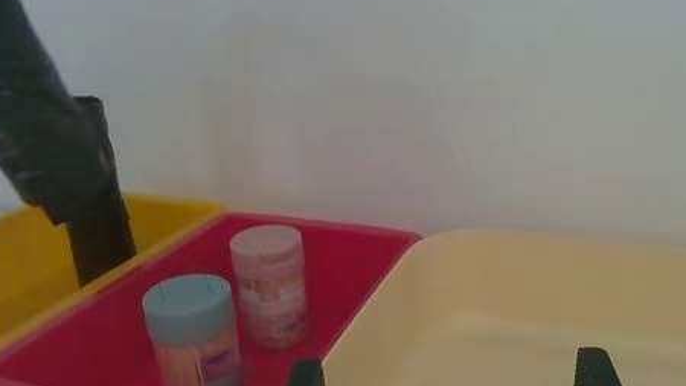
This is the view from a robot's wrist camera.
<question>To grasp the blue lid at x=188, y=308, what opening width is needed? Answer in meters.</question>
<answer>0.046 m.</answer>
